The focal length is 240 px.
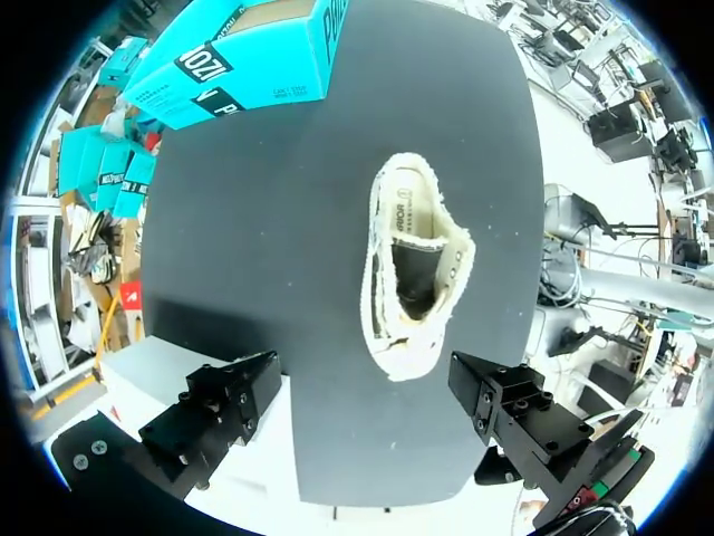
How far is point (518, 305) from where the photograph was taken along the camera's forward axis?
0.30 metres

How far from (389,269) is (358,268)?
83 millimetres

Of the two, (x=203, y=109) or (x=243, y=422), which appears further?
(x=203, y=109)

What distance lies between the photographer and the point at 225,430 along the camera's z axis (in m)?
0.06

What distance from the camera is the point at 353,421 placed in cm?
31.5

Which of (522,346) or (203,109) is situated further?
(522,346)

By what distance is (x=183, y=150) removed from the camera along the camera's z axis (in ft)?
0.88

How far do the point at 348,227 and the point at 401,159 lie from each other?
105mm

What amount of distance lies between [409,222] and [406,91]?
0.701 ft

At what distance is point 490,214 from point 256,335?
1.213 ft

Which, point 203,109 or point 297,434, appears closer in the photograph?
point 203,109

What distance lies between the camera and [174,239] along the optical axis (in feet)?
0.92

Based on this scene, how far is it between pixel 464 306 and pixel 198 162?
45.6 cm

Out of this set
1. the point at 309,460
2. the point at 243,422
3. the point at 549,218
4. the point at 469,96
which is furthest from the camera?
the point at 549,218

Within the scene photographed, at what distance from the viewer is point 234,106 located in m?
0.25

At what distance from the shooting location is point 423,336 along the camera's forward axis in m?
0.22

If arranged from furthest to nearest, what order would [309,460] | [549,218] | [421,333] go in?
[549,218], [309,460], [421,333]

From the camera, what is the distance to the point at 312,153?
27.8 centimetres

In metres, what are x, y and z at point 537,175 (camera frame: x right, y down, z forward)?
(0.287, -0.163, 0.287)

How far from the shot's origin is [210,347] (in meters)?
0.30

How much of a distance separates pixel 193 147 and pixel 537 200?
0.56 meters

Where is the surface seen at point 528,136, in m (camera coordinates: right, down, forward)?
(0.284, -0.238, 0.280)

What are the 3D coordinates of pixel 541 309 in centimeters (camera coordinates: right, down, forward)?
(77.0, 15.3, 80.2)
